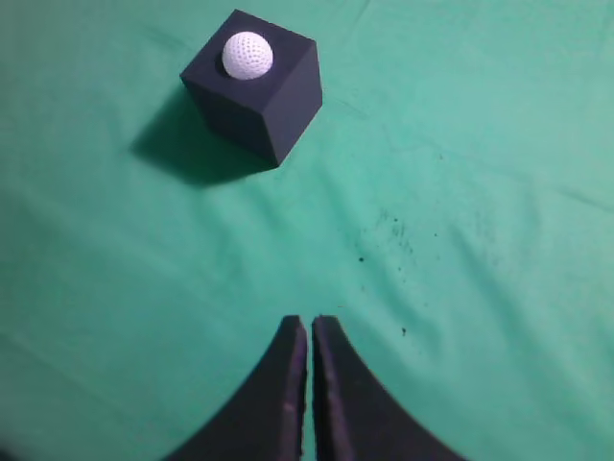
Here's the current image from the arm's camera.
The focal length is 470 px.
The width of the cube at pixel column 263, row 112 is 4.5 inches.
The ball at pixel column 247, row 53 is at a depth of 14.4 inches.
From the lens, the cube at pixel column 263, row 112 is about 14.1 inches away.
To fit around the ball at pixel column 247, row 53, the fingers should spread 1.5 inches.
